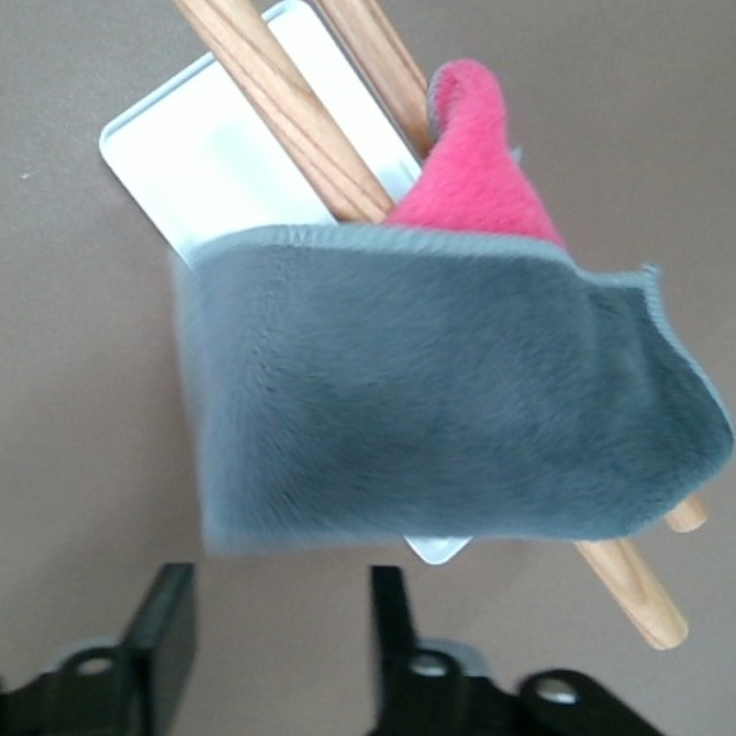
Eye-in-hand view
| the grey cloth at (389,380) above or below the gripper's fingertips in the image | above |
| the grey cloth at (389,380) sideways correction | 2.4 centimetres right |
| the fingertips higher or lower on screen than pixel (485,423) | lower |
